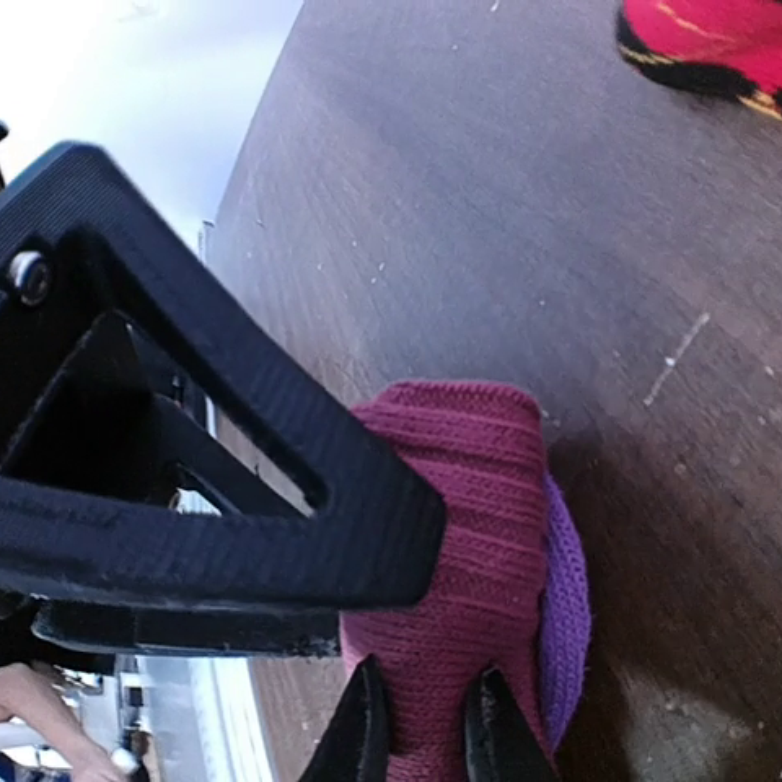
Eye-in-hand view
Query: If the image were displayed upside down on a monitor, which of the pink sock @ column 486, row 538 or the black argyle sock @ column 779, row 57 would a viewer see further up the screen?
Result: the pink sock
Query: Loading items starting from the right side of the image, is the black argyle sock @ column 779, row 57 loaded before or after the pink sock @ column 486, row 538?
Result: before
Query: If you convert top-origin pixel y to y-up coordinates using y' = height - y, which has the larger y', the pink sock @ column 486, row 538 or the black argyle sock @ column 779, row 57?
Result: the black argyle sock
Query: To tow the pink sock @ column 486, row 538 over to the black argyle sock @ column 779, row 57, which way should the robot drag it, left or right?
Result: right
